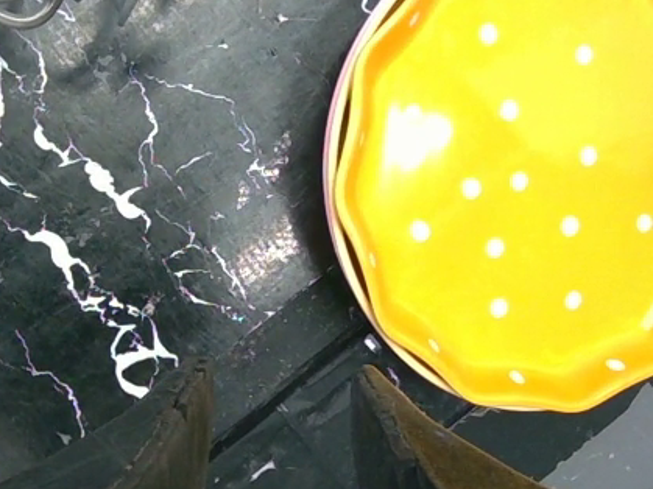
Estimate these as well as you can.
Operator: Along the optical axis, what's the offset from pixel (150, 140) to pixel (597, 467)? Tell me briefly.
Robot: Approximately 0.072 meters.
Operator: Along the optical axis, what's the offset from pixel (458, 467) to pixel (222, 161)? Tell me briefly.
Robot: Approximately 0.195 meters.
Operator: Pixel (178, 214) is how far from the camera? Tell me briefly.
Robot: Its depth is about 0.280 meters.
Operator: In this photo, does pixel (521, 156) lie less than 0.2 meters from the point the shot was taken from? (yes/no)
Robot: no
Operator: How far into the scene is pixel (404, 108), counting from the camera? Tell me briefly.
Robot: 0.263 meters from the camera.
